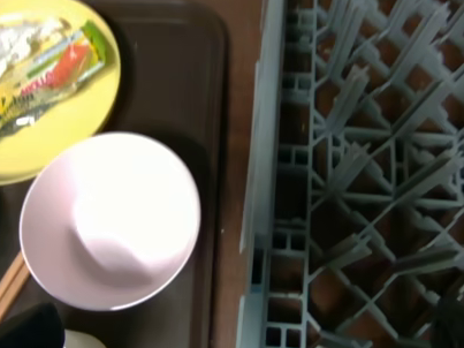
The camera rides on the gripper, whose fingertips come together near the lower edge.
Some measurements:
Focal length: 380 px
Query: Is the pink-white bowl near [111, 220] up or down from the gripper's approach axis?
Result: Move down.
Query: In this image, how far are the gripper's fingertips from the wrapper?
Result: 30.6 centimetres from the fingertips.
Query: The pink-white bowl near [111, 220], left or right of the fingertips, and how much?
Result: 10.0 centimetres left, roughly.
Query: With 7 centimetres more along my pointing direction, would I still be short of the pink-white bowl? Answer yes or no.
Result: Yes.
